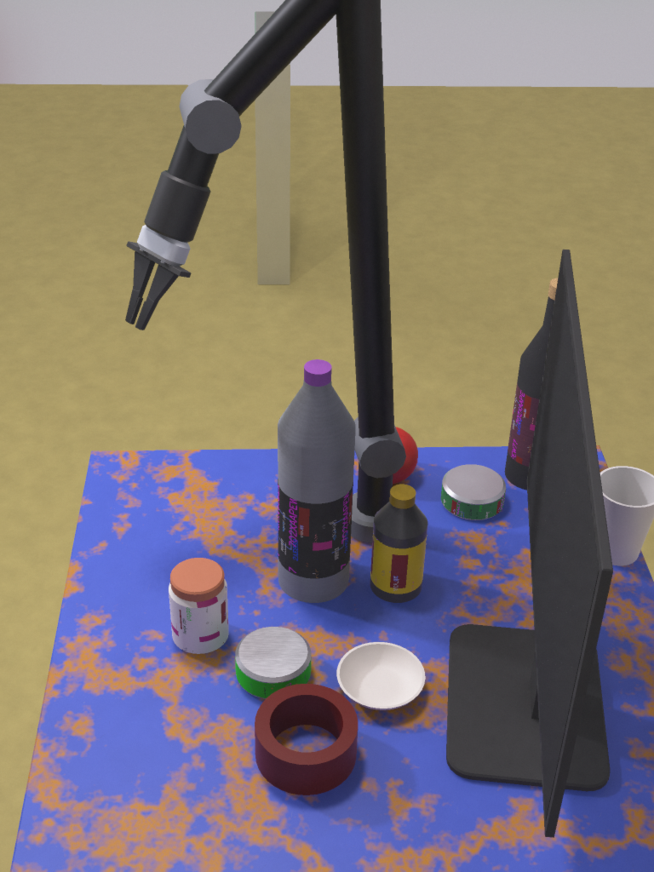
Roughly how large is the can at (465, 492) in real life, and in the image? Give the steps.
True size ≈ 8.4 cm
Edges: (441, 492), (505, 492)
Size in the image = 505 - 441 = 64 px
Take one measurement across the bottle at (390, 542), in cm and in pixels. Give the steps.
True size ≈ 6.2 cm
Edges: (372, 541), (425, 545)
Size in the image = √((425 - 372)² + (545 - 541)²) = 53 px
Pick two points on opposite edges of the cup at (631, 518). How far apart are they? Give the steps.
True size ≈ 11.5 cm
Edges: (625, 466), (637, 556)
Size in the image = √((637 - 625)² + (556 - 466)²) = 91 px
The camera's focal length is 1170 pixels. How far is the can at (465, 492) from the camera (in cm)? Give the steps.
Distance from the camera = focal length · true size / size in the image = 1170 · 8.4 / 64 = 153.6 cm
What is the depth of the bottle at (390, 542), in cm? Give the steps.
Distance from the camera = focal length · true size / size in the image = 1170 · 6.2 / 53 = 136.9 cm
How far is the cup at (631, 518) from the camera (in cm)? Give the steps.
Distance from the camera = focal length · true size / size in the image = 1170 · 11.5 / 91 = 147.9 cm
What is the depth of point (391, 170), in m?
4.823
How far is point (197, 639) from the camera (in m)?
1.325
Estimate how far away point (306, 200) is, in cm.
457.0
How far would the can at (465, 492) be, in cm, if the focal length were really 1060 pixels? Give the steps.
Distance from the camera = focal length · true size / size in the image = 1060 · 8.4 / 64 = 139.1 cm
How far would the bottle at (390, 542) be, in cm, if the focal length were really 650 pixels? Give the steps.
Distance from the camera = focal length · true size / size in the image = 650 · 6.2 / 53 = 76.0 cm
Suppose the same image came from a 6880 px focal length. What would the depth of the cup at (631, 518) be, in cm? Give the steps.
Distance from the camera = focal length · true size / size in the image = 6880 · 11.5 / 91 = 869.5 cm
